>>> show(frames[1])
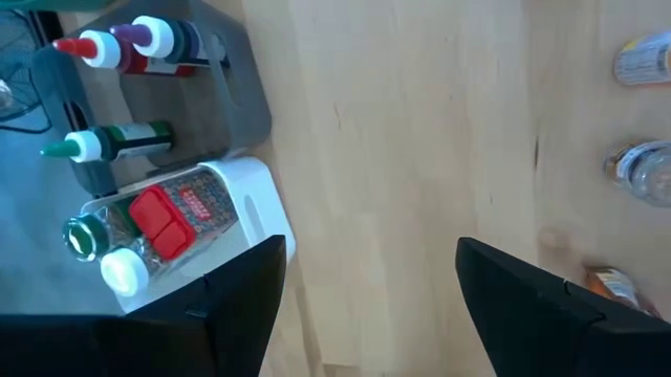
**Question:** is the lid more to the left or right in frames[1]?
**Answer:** Left.

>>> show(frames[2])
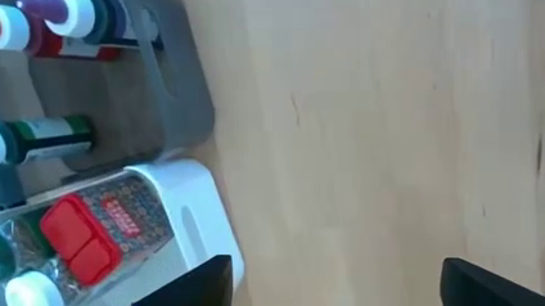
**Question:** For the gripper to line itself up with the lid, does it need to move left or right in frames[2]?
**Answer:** Left.

